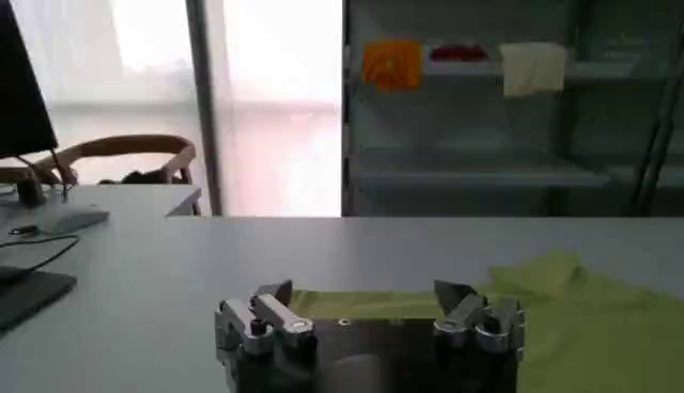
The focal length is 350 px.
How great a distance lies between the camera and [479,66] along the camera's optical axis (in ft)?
3.655

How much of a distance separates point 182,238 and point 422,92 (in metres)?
1.177

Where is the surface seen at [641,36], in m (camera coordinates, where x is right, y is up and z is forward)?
(0.936, 0.514, 1.100)

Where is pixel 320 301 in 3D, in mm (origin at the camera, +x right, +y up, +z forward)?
(-28, -123, 430)

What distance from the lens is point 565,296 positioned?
44.5 centimetres

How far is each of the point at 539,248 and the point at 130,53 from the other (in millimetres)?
1889

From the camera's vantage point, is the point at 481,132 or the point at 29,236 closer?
the point at 29,236

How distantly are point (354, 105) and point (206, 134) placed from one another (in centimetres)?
77.7

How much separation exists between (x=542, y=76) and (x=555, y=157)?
48.1cm

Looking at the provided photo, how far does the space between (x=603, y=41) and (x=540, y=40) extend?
23.2 cm

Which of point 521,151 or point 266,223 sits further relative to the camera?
point 521,151

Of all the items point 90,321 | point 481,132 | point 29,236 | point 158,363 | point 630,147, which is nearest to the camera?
point 158,363

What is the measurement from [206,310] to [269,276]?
0.097 meters

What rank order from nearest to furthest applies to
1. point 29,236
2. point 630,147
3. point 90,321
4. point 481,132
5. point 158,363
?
point 158,363
point 90,321
point 29,236
point 630,147
point 481,132

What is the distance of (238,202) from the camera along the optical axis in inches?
74.06

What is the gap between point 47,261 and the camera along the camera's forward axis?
48.7 cm

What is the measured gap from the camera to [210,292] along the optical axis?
1.484ft

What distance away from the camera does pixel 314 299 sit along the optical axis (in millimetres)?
435

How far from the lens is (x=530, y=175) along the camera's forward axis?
1206 mm

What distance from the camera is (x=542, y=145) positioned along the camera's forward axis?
153.9 centimetres

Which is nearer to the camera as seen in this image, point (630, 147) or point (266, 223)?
point (266, 223)

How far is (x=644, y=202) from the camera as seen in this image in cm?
112.7

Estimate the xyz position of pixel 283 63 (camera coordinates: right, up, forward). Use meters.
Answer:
(-0.276, 0.638, 1.633)
